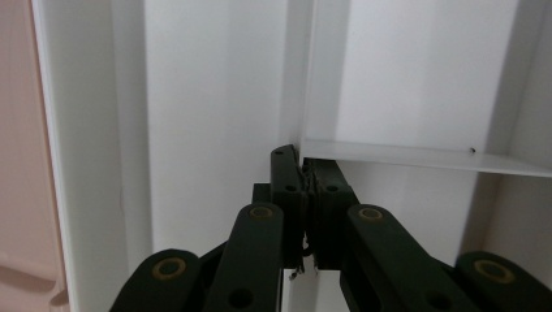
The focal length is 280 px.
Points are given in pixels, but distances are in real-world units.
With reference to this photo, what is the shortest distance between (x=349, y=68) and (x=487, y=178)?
10.2cm

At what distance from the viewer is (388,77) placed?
6.08 inches

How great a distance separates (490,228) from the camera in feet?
0.547

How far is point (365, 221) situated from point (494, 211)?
5.64 inches

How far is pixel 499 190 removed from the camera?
16.2cm

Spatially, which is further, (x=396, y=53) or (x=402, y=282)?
(x=396, y=53)

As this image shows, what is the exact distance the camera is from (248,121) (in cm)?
16.6

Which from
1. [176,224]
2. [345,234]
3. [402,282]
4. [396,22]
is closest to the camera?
[402,282]

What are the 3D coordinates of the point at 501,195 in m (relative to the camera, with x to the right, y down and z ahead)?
(0.130, 0.023, 0.161)

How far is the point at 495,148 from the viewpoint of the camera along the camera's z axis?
0.512 feet

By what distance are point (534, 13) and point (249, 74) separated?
15.0 cm

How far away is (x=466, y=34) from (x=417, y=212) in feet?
0.334

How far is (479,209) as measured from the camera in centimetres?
16.6

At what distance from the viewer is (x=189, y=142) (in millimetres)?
173

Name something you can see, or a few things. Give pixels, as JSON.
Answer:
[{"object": "upright white divider", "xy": [306, 78]}]

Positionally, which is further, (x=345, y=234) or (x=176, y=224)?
(x=176, y=224)

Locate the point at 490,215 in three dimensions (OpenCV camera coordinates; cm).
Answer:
(12.7, 3.5, 16.6)

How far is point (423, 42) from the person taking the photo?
0.149 m
